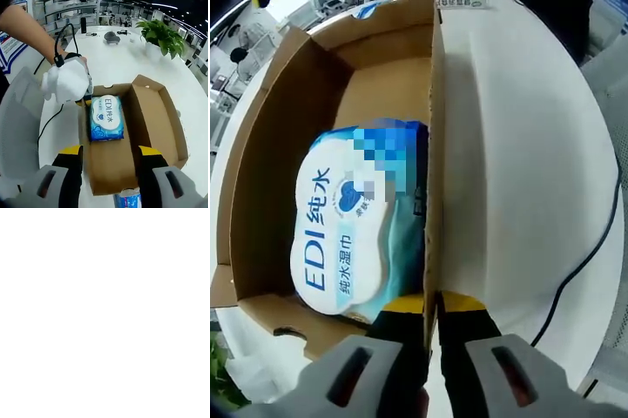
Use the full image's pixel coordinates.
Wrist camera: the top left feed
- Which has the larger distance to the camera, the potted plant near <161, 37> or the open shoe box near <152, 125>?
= potted plant
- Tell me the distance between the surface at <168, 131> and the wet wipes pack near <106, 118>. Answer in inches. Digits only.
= 8.3
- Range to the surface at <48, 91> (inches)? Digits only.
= 4.9
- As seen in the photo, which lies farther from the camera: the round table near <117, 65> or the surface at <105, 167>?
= round table near <117, 65>
